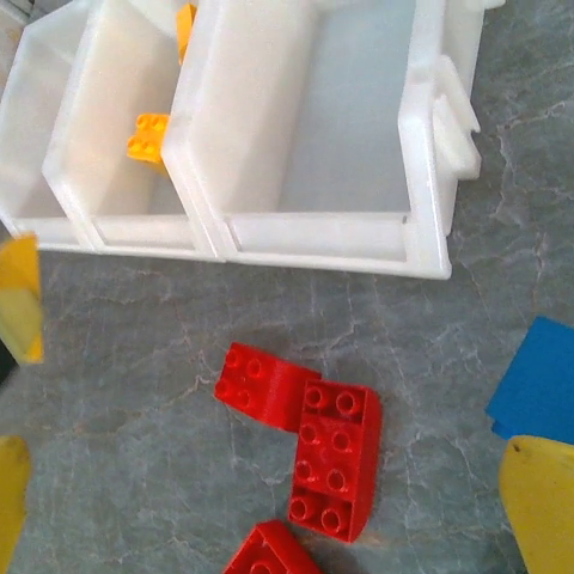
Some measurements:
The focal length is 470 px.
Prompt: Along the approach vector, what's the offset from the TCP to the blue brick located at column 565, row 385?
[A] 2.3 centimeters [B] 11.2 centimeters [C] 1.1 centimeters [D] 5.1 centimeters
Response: D

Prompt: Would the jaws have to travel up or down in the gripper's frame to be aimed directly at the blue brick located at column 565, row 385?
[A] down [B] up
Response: A

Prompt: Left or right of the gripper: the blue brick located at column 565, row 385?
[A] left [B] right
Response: B

